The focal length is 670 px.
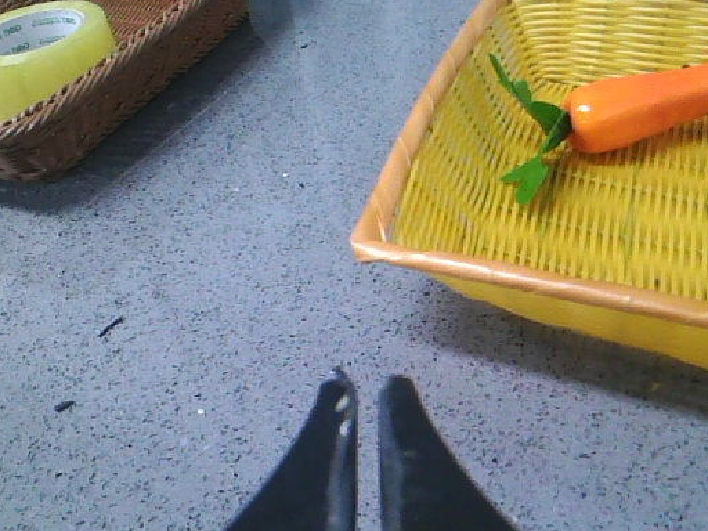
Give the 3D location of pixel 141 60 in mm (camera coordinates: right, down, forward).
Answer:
(-147, -142, 467)

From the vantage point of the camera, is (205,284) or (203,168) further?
(203,168)

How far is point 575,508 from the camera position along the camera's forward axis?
0.859 feet

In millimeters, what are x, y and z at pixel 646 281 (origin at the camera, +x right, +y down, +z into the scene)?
(141, 8, 327)

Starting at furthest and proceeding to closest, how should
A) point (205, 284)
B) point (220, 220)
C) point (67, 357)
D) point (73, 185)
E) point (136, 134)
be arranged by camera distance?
point (136, 134)
point (73, 185)
point (220, 220)
point (205, 284)
point (67, 357)

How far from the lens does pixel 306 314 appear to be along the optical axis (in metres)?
0.346

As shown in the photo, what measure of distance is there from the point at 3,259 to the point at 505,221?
11.55 inches

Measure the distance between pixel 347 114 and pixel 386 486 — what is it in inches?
16.71

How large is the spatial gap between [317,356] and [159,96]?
300mm

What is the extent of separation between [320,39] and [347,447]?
0.534 meters

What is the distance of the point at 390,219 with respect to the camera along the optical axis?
303 mm

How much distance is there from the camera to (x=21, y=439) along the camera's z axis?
1.020 feet

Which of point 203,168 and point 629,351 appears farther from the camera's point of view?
point 203,168

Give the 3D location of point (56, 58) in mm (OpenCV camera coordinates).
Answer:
(-205, -142, 466)

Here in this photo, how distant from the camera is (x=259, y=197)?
42.2 cm

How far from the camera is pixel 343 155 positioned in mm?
446

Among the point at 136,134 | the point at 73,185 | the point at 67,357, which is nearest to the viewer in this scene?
the point at 67,357

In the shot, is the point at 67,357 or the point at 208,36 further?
the point at 208,36

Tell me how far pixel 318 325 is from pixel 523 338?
10.0 centimetres

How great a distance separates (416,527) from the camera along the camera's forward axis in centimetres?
7.1

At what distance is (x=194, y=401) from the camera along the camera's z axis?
0.315 m

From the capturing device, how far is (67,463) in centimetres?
29.9

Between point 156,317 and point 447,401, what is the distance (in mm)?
158
